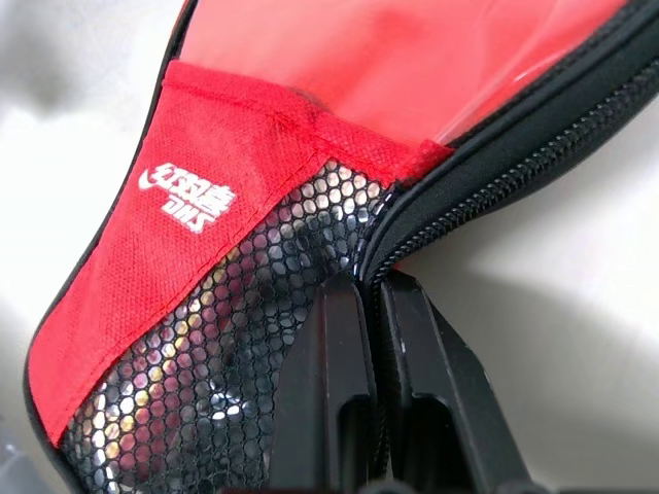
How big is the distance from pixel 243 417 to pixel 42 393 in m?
0.071

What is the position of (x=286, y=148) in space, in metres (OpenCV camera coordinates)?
(-0.010, -0.025, 0.104)

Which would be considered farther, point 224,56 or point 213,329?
point 224,56

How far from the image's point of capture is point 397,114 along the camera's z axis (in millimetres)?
100

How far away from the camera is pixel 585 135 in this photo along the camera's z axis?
0.071 meters

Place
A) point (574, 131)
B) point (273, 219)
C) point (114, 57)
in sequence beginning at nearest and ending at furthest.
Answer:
point (574, 131) < point (273, 219) < point (114, 57)

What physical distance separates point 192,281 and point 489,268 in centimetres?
7.4

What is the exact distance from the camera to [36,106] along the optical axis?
21.7 centimetres

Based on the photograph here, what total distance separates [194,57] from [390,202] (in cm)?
11.4

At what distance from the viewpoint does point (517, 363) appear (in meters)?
0.091

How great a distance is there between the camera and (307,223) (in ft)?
0.319

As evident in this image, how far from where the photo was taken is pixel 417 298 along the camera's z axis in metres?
0.077

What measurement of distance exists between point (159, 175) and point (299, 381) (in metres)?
0.085

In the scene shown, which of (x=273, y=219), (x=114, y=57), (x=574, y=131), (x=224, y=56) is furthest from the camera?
(x=114, y=57)

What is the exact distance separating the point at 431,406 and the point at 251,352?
0.049 metres

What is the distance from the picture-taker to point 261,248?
3.94 inches

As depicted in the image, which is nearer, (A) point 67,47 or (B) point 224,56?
(B) point 224,56

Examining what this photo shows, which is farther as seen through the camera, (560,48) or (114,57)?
(114,57)

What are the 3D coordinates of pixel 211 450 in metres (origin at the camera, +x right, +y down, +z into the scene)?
(-0.026, 0.047, 0.093)

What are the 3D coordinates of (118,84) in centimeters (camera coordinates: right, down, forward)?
(-9.9, -7.8, 19.3)

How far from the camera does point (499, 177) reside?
0.075m

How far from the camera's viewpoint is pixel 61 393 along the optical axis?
11.4 centimetres
